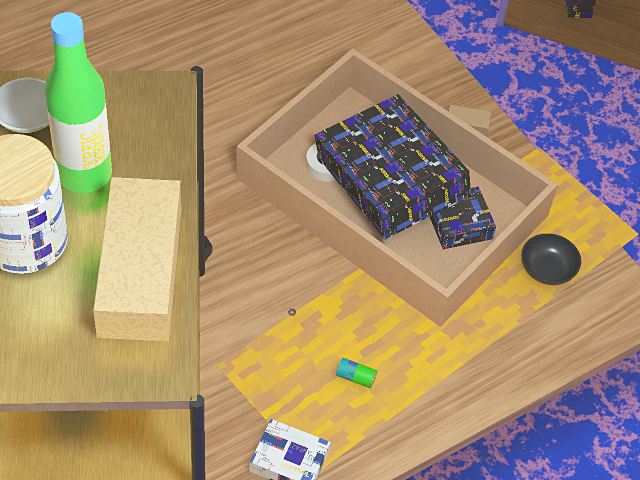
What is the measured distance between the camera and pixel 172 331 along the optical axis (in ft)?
4.81

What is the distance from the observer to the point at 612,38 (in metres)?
3.54

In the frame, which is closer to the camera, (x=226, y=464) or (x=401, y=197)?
(x=226, y=464)

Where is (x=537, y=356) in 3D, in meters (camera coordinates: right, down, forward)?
(0.297, 0.159, 1.967)

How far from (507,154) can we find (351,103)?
0.894 ft

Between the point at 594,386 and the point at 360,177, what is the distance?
3.800 ft

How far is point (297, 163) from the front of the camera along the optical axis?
6.995ft

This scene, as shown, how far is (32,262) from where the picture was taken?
4.848 ft

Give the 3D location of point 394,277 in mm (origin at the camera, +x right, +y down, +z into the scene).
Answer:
(103, 52, 1985)

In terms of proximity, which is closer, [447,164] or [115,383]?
[115,383]

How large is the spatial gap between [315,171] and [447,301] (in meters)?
0.31

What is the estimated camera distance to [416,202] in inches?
77.92

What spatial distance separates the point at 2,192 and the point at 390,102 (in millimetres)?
832

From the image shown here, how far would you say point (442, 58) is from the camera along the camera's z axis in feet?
7.47

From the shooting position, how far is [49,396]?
4.644ft

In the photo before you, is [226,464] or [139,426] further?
[226,464]

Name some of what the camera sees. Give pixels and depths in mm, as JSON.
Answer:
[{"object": "box", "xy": [289, 454], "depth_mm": 1828}, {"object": "bowl", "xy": [23, 105], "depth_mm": 1622}]

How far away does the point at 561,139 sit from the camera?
3354 millimetres
